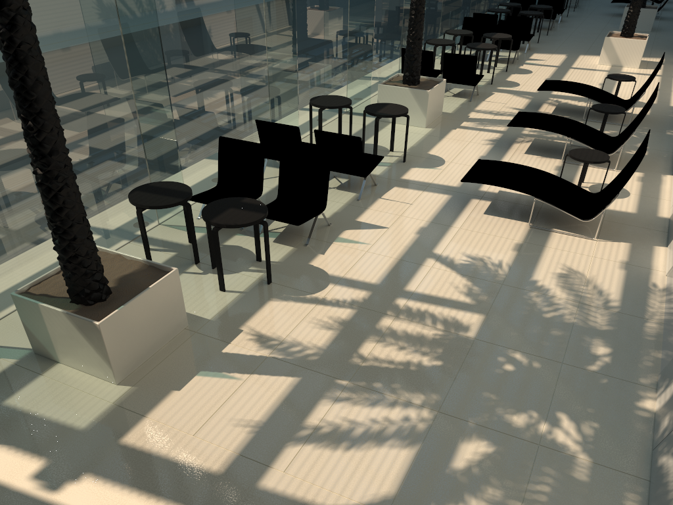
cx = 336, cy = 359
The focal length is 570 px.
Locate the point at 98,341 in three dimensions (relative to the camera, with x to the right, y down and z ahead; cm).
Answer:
(-195, -14, 469)

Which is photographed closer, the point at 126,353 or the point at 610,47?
the point at 126,353

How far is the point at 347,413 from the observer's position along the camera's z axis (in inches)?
186

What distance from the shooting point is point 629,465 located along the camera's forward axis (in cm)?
432

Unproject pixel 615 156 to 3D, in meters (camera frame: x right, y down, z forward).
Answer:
(4.67, -3.39, 9.60)

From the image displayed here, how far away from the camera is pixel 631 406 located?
4.84 metres

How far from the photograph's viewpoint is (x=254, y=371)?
202 inches

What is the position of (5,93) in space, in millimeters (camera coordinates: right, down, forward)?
(-2944, -2366, 5097)

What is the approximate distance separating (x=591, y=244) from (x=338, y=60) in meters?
6.13

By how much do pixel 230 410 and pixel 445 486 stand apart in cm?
184

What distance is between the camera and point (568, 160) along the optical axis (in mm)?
9421

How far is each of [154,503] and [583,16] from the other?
24.7 meters

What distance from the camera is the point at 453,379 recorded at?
16.6 ft

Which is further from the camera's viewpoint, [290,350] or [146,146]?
[146,146]

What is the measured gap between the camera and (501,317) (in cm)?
585

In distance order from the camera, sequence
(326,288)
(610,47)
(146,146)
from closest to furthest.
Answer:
(326,288) → (146,146) → (610,47)

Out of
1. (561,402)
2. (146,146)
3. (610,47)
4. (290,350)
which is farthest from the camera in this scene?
(610,47)

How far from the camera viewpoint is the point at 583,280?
21.1 ft

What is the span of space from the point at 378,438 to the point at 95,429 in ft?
7.34

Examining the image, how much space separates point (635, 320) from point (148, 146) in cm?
572

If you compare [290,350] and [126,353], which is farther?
[290,350]

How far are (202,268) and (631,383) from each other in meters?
4.57

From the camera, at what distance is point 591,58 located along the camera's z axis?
51.5 feet
